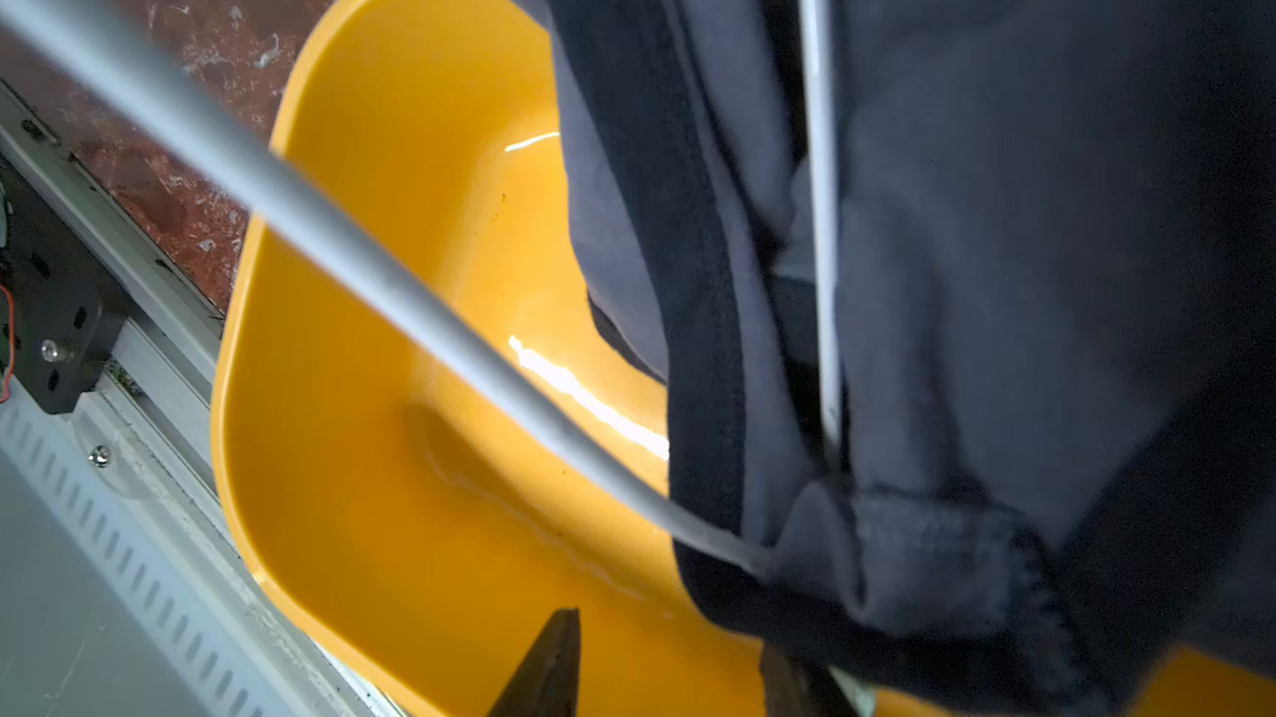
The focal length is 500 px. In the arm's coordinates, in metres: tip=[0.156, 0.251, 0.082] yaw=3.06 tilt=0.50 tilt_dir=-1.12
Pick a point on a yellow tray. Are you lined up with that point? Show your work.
Yellow tray: at (417, 533)
Where the gripper would land: (729, 507)
Gap right in the image ≈ -0.096 m
Gap up in the image ≈ -0.007 m
Image right, in the arm's axes = (cos(yaw), sin(yaw)) = (cos(3.06), sin(3.06)) = (-0.997, 0.082)
Image up, in the arm's axes = (-sin(yaw), cos(yaw)) = (-0.082, -0.997)
Move = gap right × image right + gap up × image up = -0.096 × (-0.997, 0.082) + (-0.007) × (-0.082, -0.997) = (0.096, -0.001) m
Target = tip + move = (0.156, 0.251) + (0.096, -0.001) = (0.252, 0.250) m
Length of the move = √(0.096² + (-0.001)²) = 0.096 m
Lined up (within 0.02 m)? 0.096 ≥ 0.02, so no
